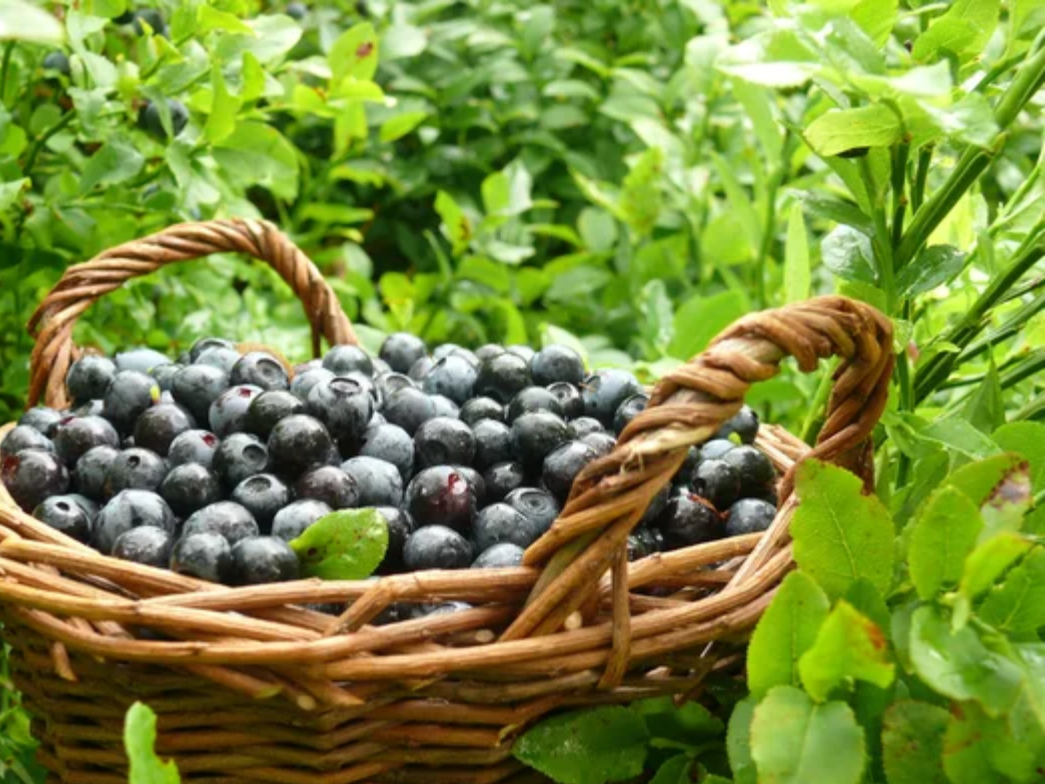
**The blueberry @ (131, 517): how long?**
1.1 cm.

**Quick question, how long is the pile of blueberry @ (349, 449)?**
11.4 cm.

